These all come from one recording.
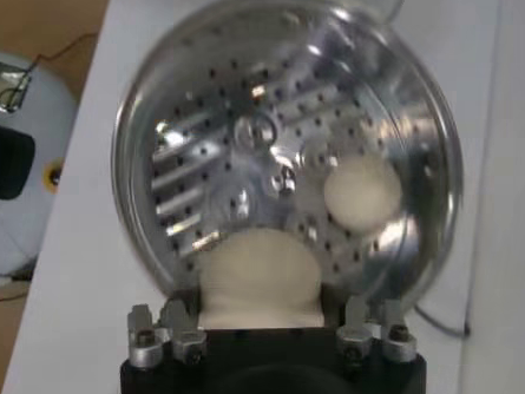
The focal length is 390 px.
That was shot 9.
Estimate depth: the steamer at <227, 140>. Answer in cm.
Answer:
38.6
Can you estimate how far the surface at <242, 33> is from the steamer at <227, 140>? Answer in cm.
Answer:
10.4
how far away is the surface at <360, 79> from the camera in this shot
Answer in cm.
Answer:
40.0
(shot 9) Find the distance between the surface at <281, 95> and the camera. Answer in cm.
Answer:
40.1
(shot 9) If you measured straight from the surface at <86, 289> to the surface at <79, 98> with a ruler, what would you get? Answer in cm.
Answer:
89.7
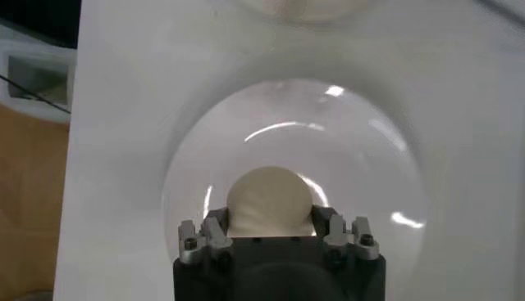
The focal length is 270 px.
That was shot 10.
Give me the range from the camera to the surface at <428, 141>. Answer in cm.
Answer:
35.7
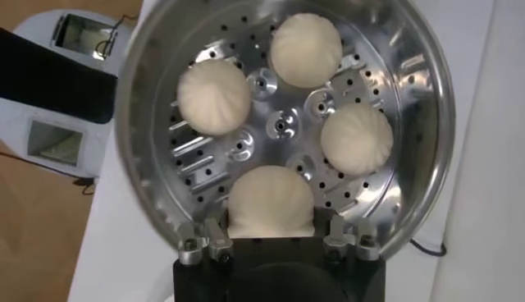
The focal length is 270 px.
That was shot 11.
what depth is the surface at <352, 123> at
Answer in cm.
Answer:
26.7
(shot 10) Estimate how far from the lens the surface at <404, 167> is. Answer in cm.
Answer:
33.7
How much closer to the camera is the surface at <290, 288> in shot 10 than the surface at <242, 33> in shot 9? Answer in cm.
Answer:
25.7
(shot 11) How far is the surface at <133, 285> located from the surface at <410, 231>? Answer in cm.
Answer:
41.9
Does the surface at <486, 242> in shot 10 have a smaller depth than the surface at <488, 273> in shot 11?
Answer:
Yes.
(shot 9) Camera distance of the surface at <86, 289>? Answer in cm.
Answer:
47.7
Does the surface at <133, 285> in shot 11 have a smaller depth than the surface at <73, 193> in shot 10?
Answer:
No.
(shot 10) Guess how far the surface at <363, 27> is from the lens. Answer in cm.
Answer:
35.0
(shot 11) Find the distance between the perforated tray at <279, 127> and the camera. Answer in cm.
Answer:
30.3
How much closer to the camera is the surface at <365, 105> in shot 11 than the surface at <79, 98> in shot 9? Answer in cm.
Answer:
91.1
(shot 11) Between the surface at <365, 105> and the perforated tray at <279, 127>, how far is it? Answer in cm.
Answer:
9.4
